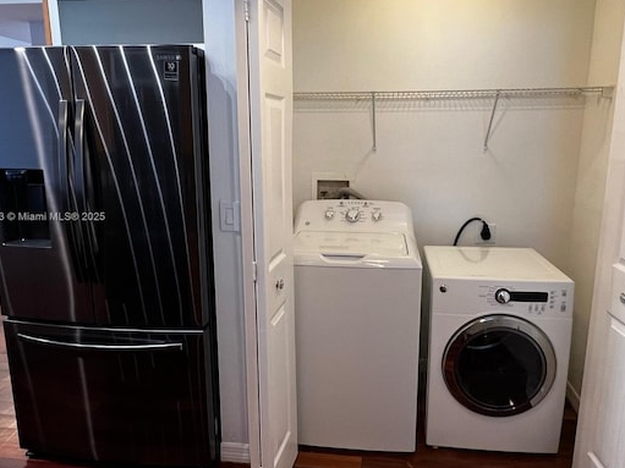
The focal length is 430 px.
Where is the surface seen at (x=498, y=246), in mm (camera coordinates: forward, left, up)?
(2604, -1143, -74)

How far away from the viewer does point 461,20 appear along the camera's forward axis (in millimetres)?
2379

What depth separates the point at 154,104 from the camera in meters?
1.70

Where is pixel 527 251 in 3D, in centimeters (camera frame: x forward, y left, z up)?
(237, -121, -10)

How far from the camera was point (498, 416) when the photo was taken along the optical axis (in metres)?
2.06

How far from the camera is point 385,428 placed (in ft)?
6.91

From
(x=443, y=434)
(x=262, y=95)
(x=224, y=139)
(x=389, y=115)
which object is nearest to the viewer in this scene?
(x=262, y=95)

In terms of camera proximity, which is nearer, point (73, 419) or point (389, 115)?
point (73, 419)

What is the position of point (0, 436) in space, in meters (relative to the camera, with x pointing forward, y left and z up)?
(2.37, 1.58, -1.03)

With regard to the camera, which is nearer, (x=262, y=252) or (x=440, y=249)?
(x=262, y=252)

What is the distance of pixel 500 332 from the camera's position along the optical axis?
1.98 metres

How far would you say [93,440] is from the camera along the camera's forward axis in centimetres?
209

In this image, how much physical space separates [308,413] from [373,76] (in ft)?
6.20

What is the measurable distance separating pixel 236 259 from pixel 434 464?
135 cm

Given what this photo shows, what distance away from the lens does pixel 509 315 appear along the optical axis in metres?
1.94

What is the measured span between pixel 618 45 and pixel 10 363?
320cm

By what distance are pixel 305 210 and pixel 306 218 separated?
0.18 ft

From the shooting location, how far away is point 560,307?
190 centimetres

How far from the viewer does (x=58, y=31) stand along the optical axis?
7.51ft

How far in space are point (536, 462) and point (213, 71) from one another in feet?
7.55

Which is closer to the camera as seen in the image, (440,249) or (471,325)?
(471,325)

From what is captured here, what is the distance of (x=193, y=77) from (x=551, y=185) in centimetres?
205

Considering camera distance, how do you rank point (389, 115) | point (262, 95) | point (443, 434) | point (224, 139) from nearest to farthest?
point (262, 95) → point (224, 139) → point (443, 434) → point (389, 115)
